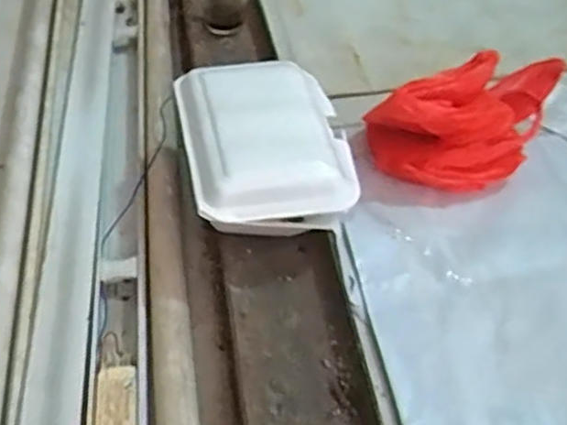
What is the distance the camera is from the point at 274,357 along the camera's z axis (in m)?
0.523

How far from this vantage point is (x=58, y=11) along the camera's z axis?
84.7cm

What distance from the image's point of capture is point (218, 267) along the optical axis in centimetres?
61.2

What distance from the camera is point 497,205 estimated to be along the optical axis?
66.7 centimetres

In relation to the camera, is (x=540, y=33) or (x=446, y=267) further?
(x=540, y=33)

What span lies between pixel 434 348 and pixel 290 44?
429 millimetres

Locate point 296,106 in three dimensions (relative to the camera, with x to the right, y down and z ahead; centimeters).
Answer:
(1.1, -9.0, 58.1)

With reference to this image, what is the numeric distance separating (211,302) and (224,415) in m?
0.110

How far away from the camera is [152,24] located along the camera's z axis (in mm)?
853

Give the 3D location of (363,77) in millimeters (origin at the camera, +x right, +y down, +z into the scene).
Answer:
(96, -162, 824)

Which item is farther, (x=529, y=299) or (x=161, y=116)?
(x=161, y=116)

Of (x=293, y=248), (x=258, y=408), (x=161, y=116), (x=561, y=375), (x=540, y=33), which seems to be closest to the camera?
(x=258, y=408)

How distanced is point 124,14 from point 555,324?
25.64 inches

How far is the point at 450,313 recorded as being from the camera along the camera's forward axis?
580mm

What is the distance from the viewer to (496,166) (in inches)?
25.62

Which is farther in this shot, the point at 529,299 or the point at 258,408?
the point at 529,299

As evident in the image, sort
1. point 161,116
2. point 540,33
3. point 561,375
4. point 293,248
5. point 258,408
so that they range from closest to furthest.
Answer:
1. point 258,408
2. point 561,375
3. point 293,248
4. point 161,116
5. point 540,33

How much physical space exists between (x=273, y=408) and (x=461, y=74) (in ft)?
1.120

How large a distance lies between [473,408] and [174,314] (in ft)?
0.787

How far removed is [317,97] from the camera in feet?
2.004

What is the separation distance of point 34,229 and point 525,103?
1.610ft

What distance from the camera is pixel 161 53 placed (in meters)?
0.807

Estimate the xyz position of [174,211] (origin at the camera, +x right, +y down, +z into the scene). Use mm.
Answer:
(-102, -1, 635)
